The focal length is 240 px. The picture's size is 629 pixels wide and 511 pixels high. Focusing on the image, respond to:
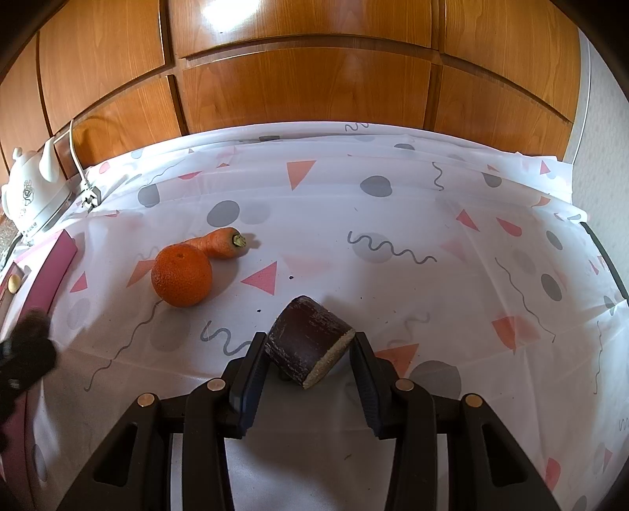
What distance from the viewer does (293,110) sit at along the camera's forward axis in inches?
11.43

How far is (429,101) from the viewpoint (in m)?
0.26

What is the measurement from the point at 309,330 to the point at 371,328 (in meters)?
0.05

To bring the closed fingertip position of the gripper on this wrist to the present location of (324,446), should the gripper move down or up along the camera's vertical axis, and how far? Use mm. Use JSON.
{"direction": "down", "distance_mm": 39}

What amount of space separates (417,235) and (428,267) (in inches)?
1.30

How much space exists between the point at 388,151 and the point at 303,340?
0.27 meters

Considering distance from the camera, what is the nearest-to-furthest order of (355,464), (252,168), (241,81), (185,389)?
(355,464) < (185,389) < (252,168) < (241,81)

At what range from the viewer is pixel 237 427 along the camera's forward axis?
6.2 cm

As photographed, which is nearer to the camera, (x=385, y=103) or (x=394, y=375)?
(x=394, y=375)

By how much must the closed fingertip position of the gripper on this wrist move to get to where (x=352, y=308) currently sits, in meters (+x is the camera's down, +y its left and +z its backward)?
(-0.017, -0.024, -0.008)

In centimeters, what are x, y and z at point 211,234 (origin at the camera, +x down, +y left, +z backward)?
(-2.7, 6.7, -15.7)

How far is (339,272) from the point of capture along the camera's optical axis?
155mm

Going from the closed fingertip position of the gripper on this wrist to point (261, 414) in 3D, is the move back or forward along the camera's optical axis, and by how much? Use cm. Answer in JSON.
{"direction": "back", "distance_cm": 3.1}

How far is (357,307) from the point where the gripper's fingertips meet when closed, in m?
0.03

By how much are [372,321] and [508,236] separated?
176 millimetres

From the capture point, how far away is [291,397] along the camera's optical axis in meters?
0.10

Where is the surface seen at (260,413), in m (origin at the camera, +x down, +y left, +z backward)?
(0.065, 0.022, -0.099)

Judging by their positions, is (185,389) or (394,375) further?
(185,389)

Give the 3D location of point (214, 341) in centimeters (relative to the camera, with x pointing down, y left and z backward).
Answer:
(3.7, 5.3, -12.5)

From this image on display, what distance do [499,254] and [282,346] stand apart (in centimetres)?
19.1

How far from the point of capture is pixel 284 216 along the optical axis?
19.2cm

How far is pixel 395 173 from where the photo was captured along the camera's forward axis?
0.661 ft

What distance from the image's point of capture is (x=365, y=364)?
0.09 meters

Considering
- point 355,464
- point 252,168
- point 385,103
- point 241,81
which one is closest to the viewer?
point 355,464

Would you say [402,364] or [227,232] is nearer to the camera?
[402,364]

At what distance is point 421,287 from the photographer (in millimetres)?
143

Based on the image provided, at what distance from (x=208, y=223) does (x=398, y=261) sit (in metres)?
0.16
